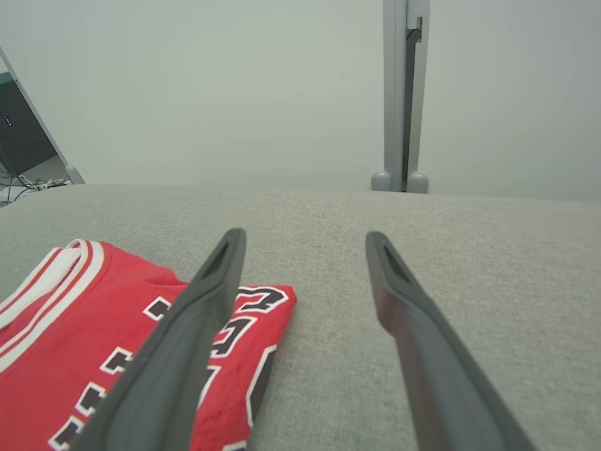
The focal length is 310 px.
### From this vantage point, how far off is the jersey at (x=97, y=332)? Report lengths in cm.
16.9 cm.

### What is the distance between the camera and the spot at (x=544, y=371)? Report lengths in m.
0.152 m.

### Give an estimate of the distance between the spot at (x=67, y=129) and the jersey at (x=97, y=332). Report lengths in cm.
93.5 cm.

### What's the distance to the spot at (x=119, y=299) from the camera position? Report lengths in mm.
185 mm.

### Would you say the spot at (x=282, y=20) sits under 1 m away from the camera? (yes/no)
Yes.

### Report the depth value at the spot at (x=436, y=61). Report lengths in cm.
47.5 cm.

